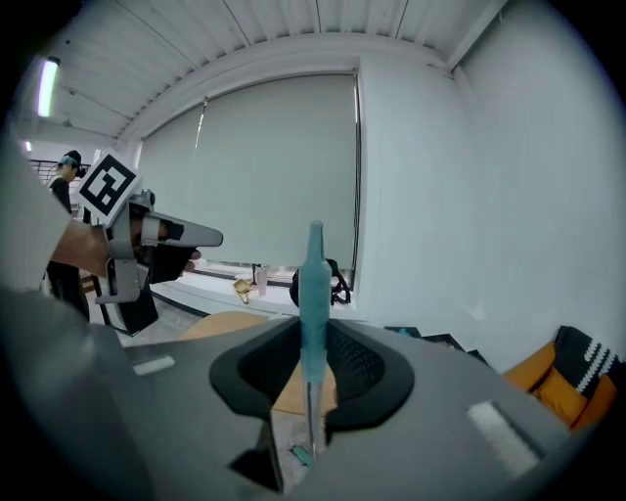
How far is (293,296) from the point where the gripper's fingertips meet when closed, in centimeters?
98.0

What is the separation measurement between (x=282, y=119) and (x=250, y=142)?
1.143 ft

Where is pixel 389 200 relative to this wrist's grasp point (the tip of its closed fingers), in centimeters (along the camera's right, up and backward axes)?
(49.3, 37.0, -77.7)

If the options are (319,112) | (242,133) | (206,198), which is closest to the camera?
(319,112)

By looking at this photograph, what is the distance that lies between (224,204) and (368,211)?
49.61 inches

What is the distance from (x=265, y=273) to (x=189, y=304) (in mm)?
1073

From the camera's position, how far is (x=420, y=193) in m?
0.846

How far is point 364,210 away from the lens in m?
0.966

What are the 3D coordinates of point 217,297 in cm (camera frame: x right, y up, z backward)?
(-90.7, -45.9, -118.6)

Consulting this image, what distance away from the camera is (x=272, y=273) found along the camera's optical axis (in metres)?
1.495

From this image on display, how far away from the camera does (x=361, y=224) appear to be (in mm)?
1063

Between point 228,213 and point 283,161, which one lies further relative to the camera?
point 228,213

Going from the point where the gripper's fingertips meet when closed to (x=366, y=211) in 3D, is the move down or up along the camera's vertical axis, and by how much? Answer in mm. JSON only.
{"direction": "up", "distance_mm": 291}

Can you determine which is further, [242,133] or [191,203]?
[191,203]

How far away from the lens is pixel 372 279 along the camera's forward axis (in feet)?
3.197

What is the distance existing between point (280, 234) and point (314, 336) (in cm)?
119.0

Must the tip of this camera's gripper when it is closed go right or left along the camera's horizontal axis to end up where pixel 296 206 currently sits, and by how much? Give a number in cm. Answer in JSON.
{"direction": "left", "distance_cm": 14.7}

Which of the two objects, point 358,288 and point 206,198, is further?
point 206,198

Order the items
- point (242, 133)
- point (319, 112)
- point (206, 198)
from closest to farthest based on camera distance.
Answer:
point (319, 112) → point (242, 133) → point (206, 198)

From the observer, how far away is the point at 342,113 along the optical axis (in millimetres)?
1002

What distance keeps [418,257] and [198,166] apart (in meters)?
2.203

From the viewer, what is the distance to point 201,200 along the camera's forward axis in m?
1.263

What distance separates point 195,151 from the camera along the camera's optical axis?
118.9 cm

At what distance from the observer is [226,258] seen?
1.329 metres

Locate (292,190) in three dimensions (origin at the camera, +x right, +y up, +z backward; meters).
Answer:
(-0.186, 0.479, -1.162)

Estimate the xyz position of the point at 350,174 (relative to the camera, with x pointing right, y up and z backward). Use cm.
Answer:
(28.3, 59.5, -110.2)

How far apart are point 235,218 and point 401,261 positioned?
1.416 m
